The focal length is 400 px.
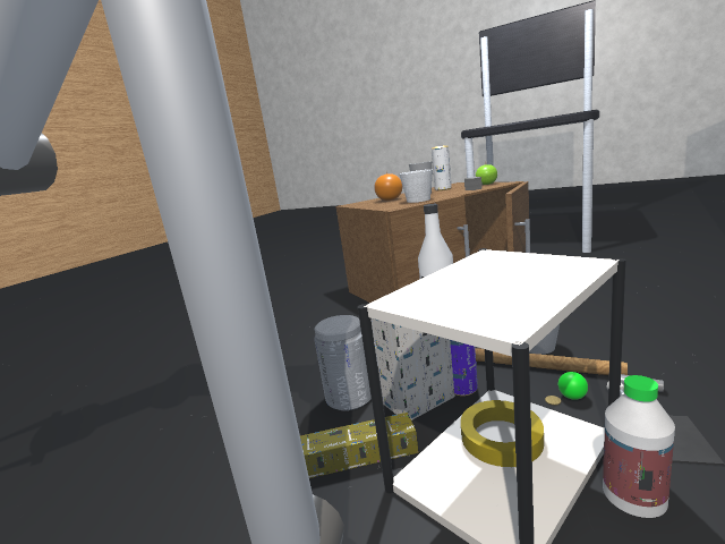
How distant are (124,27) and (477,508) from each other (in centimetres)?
54.0

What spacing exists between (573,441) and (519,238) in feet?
2.136

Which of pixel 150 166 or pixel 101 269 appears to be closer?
pixel 150 166

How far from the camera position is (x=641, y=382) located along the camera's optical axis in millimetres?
429

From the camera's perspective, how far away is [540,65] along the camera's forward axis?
1.605 meters

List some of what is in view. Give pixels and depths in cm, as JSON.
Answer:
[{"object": "can", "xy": [441, 168], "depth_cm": 124.2}, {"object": "bottle", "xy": [638, 450], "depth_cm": 42.1}, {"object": "ball", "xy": [572, 385], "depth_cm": 62.9}]

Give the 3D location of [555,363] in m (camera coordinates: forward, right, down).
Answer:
(0.722, 0.347, 0.164)

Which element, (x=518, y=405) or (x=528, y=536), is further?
(x=528, y=536)

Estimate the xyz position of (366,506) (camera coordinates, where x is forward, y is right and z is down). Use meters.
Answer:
(0.505, 0.005, 0.294)

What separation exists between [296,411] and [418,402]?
0.223 meters

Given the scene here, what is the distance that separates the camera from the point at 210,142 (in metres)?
0.225

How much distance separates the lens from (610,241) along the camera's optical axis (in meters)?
1.466

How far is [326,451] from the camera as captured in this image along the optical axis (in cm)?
55.5

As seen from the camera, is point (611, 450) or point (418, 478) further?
point (418, 478)

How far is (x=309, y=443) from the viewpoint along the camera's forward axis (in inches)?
22.54

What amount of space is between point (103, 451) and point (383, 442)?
513 millimetres

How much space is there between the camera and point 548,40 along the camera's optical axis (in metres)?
1.568

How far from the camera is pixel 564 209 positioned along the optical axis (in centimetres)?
217.6
